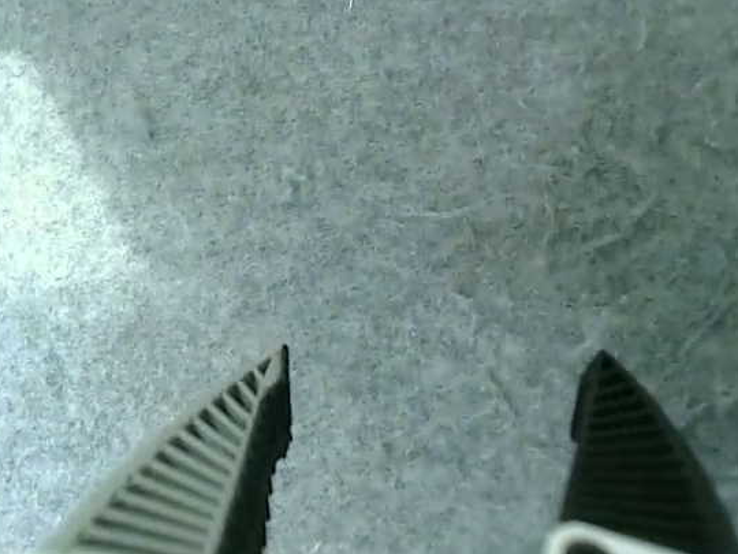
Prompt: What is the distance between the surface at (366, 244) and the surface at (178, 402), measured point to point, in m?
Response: Roughly 0.104m

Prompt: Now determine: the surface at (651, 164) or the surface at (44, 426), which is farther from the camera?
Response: The surface at (44, 426)

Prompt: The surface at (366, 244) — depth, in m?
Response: Roughly 0.247m

